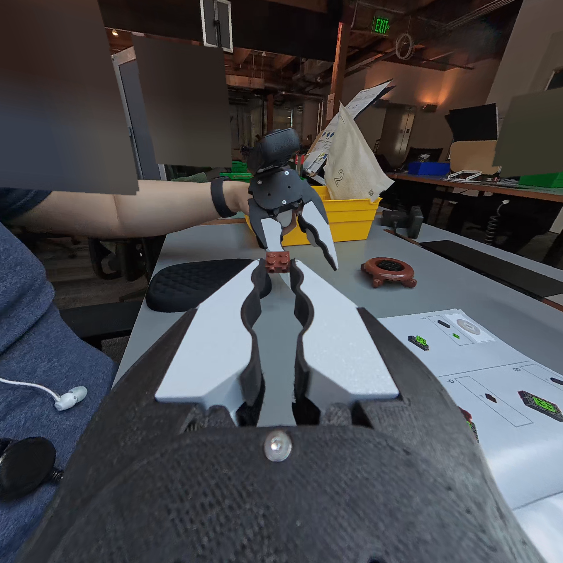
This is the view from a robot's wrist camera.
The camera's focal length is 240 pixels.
the yellow bin located at (350, 219) depth value: 549 millimeters.
more distant: the small brown brick located at (277, 262) or the spot at (493, 81): The spot at (493, 81).
the spot at (480, 123) depth (from camera): 1553 millimeters.
